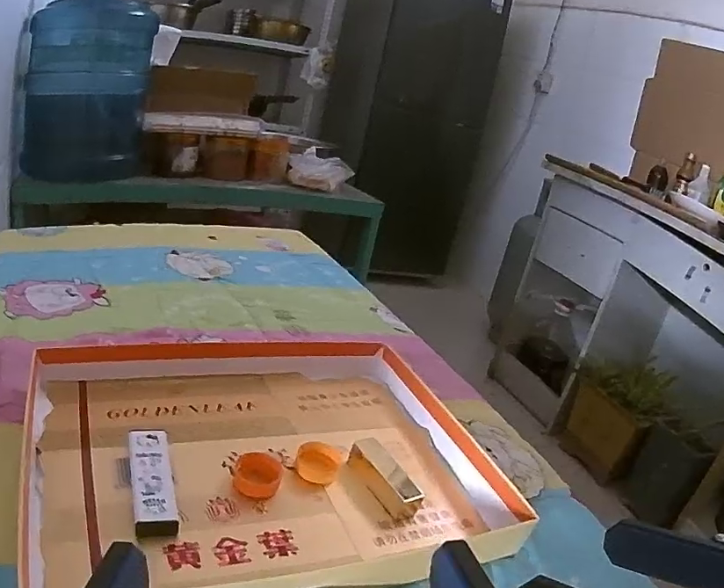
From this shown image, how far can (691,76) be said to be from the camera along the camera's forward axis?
158.0 centimetres

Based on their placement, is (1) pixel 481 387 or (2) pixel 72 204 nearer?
(2) pixel 72 204

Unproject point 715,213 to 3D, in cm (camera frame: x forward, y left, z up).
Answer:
(107.1, -83.2, 23.5)

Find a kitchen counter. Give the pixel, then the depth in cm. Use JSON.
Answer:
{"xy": [695, 253], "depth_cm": 112.1}

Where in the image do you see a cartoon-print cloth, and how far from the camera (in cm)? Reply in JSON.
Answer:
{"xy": [141, 297], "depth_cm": 53.4}

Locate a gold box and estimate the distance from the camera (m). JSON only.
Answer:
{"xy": [387, 482], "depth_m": 0.329}

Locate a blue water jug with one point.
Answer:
(89,86)

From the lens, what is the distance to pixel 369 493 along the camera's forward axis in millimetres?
339

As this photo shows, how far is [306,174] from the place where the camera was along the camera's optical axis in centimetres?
120.5

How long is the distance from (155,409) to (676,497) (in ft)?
4.192

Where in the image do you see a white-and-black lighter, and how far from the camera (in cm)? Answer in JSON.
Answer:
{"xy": [152, 486], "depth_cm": 27.6}

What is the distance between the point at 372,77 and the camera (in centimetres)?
206.0

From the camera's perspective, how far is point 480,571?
0.096m

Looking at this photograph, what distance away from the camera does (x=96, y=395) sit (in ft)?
1.182

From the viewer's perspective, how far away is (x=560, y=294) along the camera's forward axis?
1.653m

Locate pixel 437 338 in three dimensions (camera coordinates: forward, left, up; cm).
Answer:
(198.7, -27.8, -16.1)

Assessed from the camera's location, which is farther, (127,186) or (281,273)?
(127,186)

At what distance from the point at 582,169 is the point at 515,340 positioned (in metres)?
0.623

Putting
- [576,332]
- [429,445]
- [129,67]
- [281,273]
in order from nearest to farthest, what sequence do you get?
[429,445] → [281,273] → [129,67] → [576,332]

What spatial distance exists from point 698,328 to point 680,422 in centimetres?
34.2

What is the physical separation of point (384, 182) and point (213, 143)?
1222 millimetres

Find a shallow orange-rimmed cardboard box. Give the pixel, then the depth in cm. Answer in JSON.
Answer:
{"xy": [484, 464], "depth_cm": 36.0}

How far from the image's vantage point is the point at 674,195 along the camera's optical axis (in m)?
1.173
